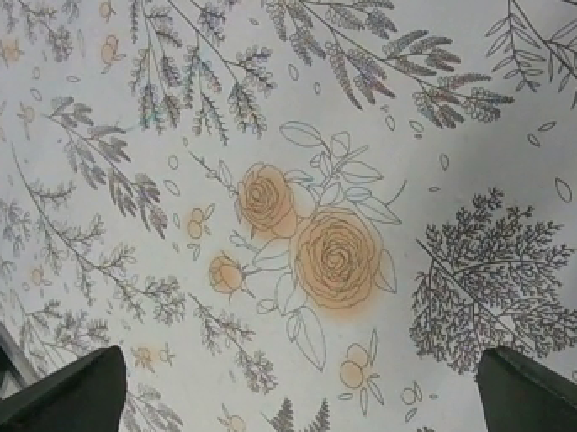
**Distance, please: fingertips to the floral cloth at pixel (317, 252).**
109 millimeters.

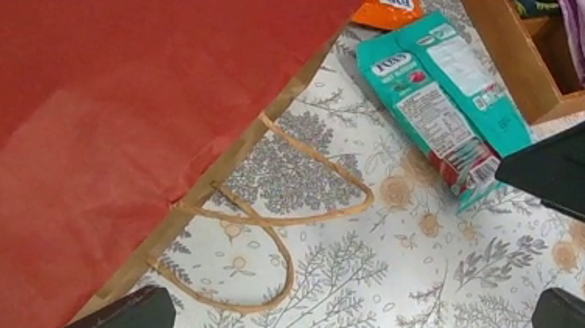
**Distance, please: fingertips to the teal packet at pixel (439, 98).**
403 millimeters.

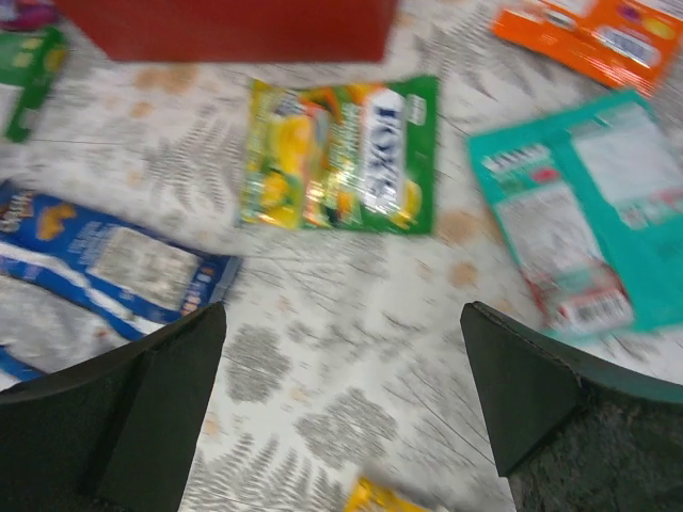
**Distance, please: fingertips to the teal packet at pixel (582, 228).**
213 millimeters.

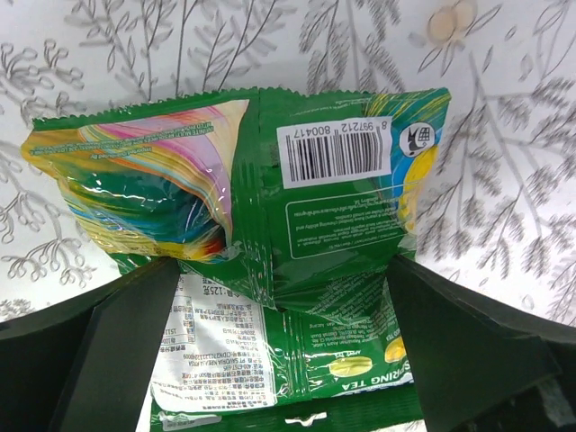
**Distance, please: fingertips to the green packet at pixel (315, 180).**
49 millimeters.

